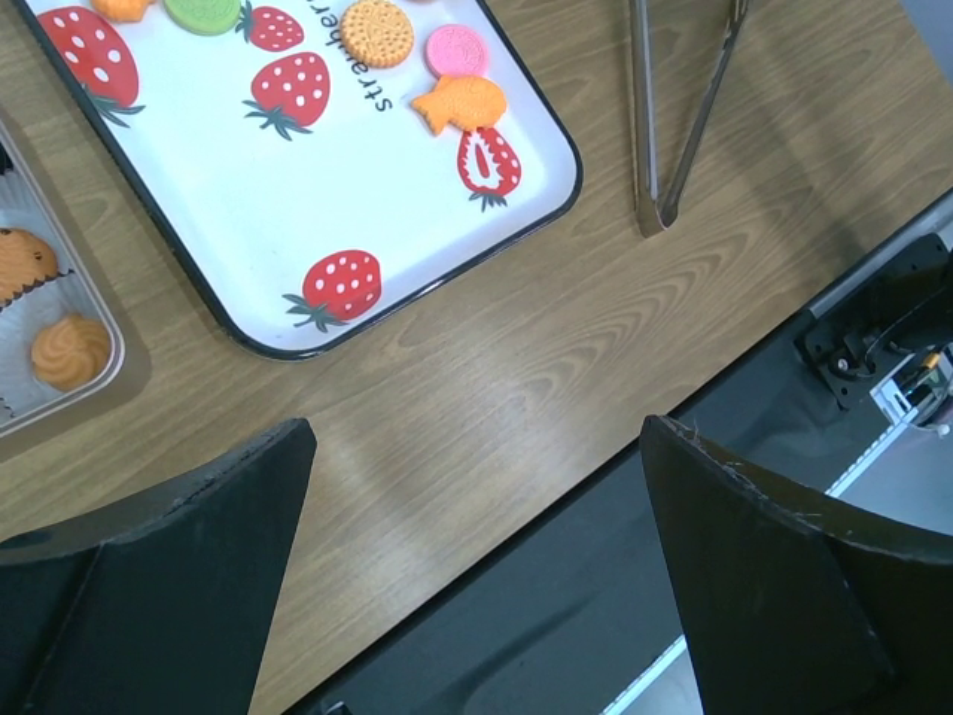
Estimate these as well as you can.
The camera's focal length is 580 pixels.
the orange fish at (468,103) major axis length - 63 mm
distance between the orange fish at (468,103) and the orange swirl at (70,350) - 280 mm
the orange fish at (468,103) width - 33 mm
